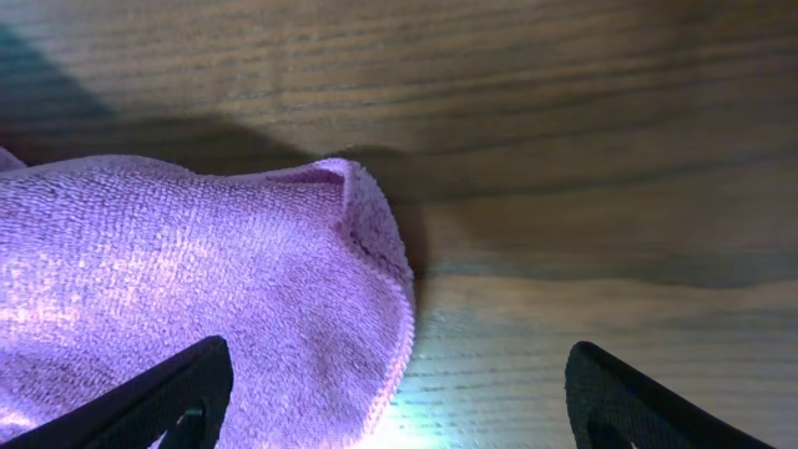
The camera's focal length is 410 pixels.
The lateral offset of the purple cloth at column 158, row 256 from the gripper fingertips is 0.081 metres to the left.
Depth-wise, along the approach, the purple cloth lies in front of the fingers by 0.049 metres.
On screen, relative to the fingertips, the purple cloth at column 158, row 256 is higher.
